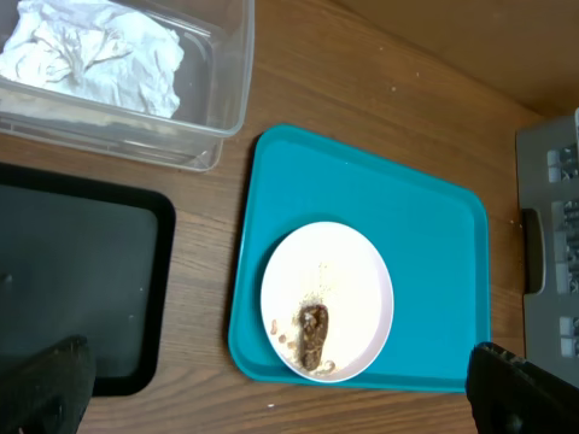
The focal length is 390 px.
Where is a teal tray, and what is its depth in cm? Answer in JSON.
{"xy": [322, 181], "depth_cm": 51.5}
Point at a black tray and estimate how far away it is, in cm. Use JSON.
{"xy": [33, 247], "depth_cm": 35.6}
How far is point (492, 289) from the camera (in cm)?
63.0
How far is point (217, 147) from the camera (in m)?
0.452
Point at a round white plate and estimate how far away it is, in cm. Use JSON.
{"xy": [325, 270], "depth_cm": 48.1}
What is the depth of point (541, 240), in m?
0.657
